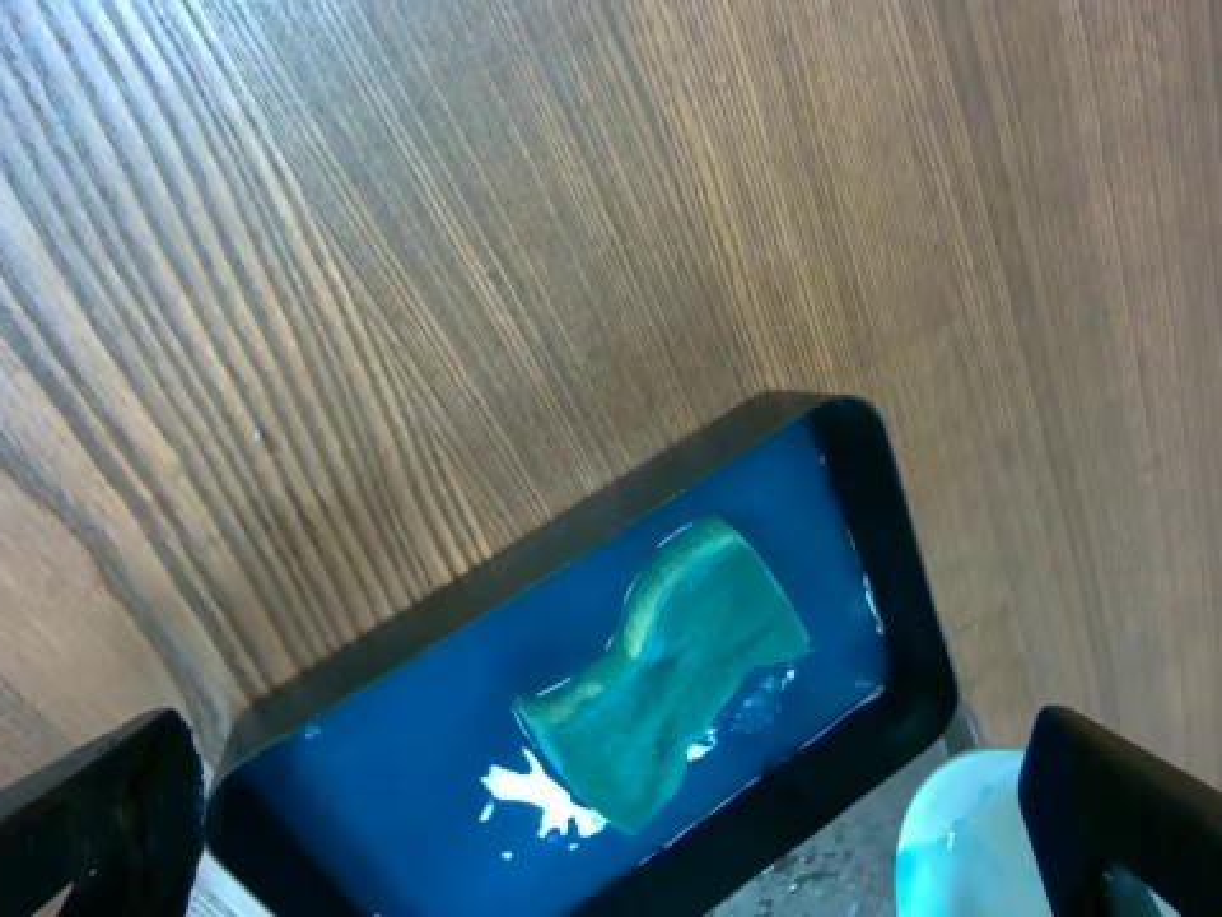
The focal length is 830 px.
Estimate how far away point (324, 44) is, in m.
0.239
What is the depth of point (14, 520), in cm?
24.3
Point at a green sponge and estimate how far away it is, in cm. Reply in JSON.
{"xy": [673, 655], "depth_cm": 31.5}
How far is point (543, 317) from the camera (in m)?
0.287
